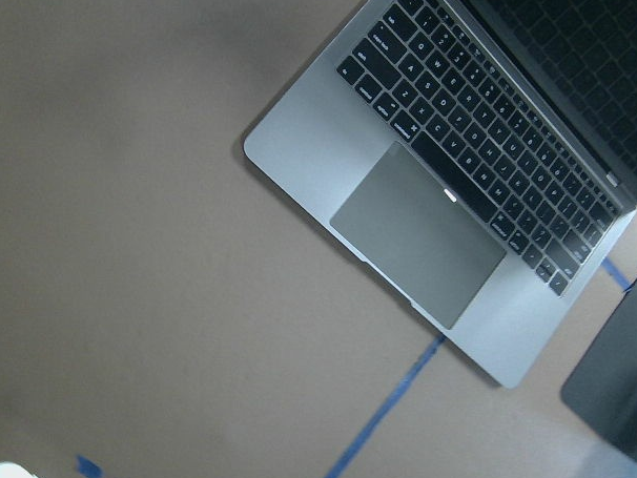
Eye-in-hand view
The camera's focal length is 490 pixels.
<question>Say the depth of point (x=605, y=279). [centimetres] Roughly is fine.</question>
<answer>46 centimetres</answer>
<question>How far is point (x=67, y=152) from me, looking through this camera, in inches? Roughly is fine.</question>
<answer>13 inches</answer>
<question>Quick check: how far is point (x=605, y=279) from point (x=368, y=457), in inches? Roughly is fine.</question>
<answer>11 inches</answer>
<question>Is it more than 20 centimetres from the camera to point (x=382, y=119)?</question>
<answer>yes</answer>
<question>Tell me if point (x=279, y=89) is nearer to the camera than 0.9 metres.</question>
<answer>yes</answer>
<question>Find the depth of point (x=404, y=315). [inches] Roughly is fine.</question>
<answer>16 inches</answer>
